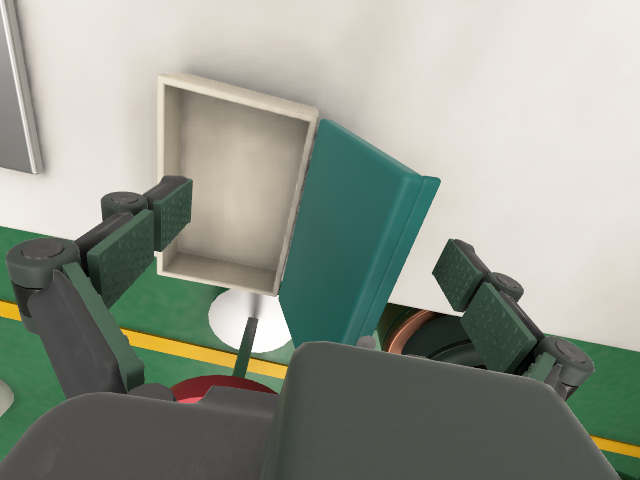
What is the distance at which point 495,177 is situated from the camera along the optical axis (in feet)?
0.879

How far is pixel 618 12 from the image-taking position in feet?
0.698

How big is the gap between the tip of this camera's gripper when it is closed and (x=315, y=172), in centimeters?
4.7

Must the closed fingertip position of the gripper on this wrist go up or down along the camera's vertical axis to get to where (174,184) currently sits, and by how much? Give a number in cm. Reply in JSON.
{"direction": "up", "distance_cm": 2.0}

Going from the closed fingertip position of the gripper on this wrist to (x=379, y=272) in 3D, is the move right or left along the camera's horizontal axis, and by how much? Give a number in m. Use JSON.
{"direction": "right", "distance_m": 0.026}

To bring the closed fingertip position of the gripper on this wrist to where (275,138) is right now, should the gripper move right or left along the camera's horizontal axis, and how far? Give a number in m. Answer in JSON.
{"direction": "left", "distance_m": 0.034}

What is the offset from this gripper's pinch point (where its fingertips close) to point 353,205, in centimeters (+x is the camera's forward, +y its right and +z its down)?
(-1.7, 1.6, -1.1)

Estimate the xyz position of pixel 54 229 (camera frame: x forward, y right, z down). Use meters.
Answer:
(0.290, -0.244, -0.010)

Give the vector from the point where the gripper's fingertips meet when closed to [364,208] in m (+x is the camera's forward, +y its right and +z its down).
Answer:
(-0.026, 0.020, -0.009)

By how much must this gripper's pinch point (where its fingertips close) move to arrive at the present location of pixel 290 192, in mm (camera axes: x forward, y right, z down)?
(86, -25, -33)

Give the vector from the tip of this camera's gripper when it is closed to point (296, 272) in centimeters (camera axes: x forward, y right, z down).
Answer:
(5.4, -1.8, 2.9)

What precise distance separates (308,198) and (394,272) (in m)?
0.087

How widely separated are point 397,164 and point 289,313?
0.148m

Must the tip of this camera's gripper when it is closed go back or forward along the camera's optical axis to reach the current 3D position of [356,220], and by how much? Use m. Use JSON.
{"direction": "back", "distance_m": 0.020}

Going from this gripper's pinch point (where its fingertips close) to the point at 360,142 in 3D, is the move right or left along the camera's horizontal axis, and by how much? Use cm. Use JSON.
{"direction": "right", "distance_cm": 1.9}

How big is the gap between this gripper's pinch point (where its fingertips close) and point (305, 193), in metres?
0.051

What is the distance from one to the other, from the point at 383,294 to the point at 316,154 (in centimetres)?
9.9

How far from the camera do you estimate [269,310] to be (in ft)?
4.137

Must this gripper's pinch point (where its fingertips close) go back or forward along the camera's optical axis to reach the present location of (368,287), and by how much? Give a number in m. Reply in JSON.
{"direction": "back", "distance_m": 0.025}

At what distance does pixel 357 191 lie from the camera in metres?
0.153
